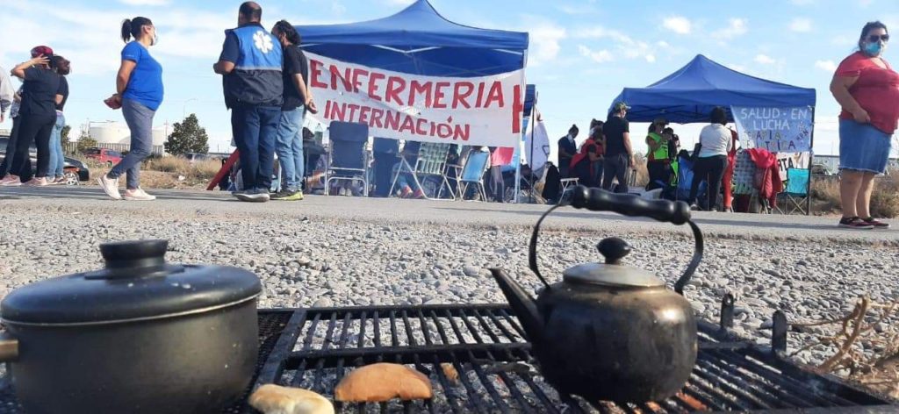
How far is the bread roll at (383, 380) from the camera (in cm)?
111.2
